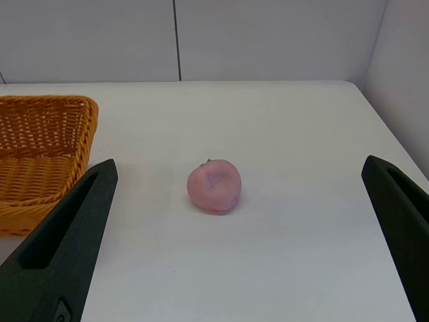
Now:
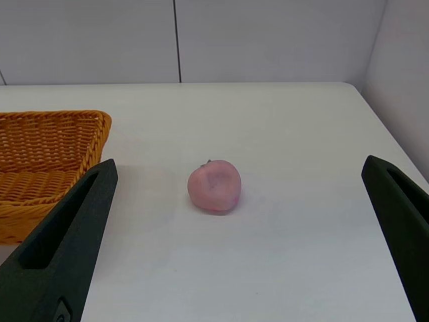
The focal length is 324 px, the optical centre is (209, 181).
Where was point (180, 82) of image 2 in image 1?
[179, 80]
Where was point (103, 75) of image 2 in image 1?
[101, 71]
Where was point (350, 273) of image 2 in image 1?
[350, 273]
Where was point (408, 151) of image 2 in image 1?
[408, 151]
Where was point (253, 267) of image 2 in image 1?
[253, 267]
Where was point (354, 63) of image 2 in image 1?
[355, 62]
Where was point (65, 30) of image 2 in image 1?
[63, 26]
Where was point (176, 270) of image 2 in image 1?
[174, 270]
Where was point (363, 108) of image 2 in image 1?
[364, 107]
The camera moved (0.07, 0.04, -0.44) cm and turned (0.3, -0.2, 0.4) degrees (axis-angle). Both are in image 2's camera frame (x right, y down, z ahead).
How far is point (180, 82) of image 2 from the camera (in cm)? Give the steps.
In image 1: (179, 80)
Lens distortion: small
Without the rotation = (179, 80) rotated by (-0.3, 0.2, -0.4) degrees = (179, 82)
Parallax in x = 179 − 180 = -1 px, too small to triangulate
Depth ≈ 70.0 cm
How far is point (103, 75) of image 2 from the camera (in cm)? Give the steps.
In image 1: (101, 71)
Lens distortion: small
Without the rotation = (101, 71) rotated by (-0.3, 0.2, -0.4) degrees = (102, 74)
Parallax in x = 102 − 103 = -1 px, too small to triangulate
Depth ≈ 69.8 cm
